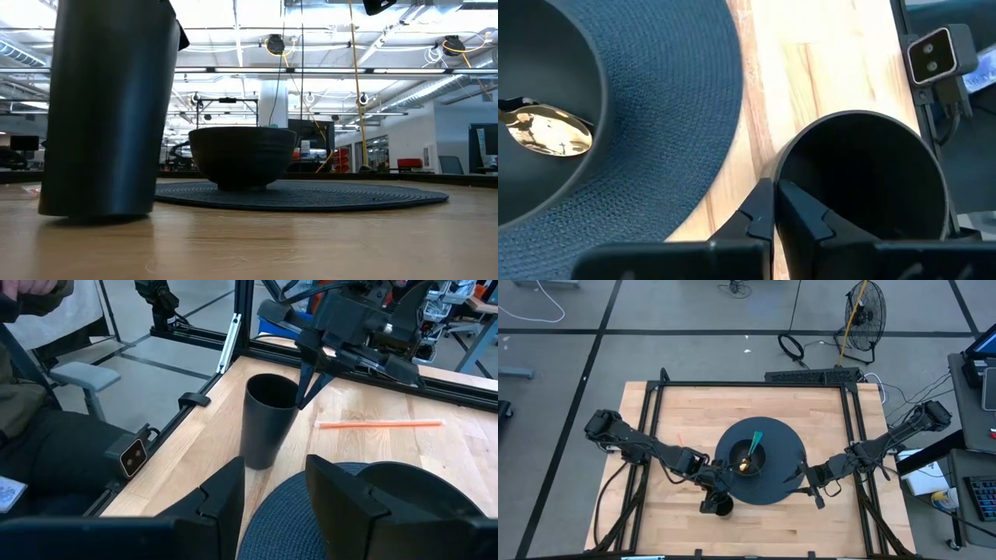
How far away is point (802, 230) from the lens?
67 mm

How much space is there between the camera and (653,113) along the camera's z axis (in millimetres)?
218

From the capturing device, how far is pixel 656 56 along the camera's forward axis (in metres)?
0.224

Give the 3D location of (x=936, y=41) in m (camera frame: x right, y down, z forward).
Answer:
(0.176, -0.095, 0.233)

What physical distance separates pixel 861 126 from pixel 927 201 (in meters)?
0.044

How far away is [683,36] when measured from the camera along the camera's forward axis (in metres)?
0.230

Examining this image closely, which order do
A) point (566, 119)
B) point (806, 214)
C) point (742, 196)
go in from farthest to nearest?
point (742, 196), point (566, 119), point (806, 214)

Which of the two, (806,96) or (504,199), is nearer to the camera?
(504,199)

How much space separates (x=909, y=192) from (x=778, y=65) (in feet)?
0.548

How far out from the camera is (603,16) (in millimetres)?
220

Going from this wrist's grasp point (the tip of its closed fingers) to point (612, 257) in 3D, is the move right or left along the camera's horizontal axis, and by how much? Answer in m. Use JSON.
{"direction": "left", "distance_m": 0.029}

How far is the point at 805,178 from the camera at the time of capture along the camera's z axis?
0.170 meters

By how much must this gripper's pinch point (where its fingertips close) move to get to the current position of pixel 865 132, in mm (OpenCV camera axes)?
(49, -25, 18)

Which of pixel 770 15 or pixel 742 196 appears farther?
pixel 770 15

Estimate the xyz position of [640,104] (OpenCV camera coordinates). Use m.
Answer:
(-0.094, -0.033, 0.217)

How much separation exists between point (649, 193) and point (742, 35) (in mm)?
169

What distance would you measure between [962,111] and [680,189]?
0.274 meters

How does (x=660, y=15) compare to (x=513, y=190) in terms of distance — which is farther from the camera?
(x=660, y=15)

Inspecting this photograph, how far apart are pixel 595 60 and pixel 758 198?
5.21 inches

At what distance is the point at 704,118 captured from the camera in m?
0.223

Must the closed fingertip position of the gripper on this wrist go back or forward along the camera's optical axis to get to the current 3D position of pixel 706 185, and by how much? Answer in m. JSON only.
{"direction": "forward", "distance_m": 0.107}

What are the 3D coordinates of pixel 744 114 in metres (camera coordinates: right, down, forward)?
(-0.004, -0.026, 0.233)

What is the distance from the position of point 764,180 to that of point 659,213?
0.456 feet

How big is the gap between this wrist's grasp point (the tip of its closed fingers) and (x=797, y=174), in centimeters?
6.2

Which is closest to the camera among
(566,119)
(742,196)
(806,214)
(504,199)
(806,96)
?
(806,214)

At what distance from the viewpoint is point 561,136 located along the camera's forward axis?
0.593 feet

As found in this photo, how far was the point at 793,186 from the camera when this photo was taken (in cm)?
9.5
